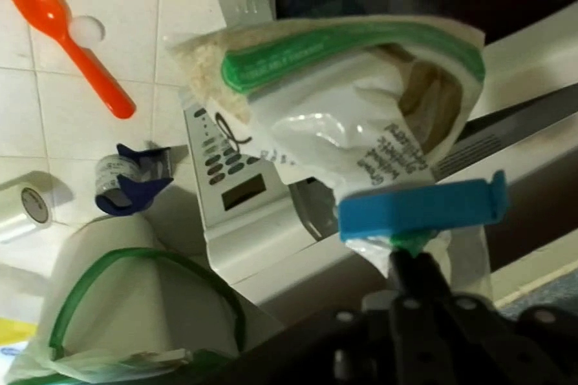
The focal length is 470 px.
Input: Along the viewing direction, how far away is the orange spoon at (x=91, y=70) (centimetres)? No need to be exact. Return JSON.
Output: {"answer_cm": 47}
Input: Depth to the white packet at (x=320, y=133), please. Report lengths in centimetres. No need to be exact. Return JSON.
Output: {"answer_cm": 15}
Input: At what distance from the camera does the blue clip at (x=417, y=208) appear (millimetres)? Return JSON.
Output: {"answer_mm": 153}
